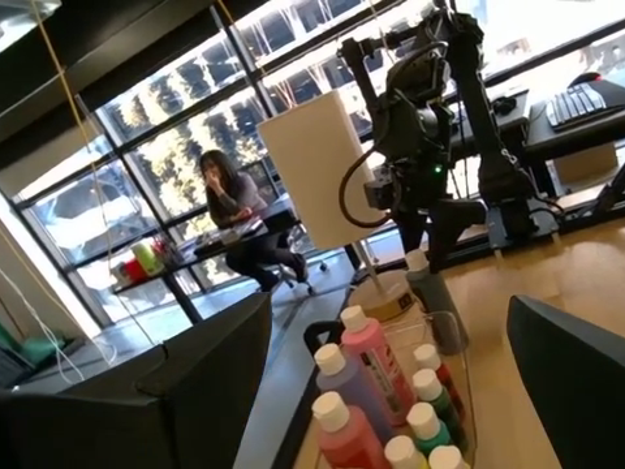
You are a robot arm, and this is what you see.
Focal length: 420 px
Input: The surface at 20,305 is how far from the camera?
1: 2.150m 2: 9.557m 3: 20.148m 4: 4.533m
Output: 4: 4.533m
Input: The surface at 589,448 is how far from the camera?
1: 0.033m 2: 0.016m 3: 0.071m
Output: 3: 0.071m
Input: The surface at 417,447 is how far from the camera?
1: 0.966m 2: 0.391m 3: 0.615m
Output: 2: 0.391m
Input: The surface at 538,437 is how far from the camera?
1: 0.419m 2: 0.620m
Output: 1: 0.419m
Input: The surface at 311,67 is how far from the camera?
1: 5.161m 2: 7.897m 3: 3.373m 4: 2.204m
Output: 3: 3.373m
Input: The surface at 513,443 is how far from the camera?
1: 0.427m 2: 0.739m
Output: 1: 0.427m
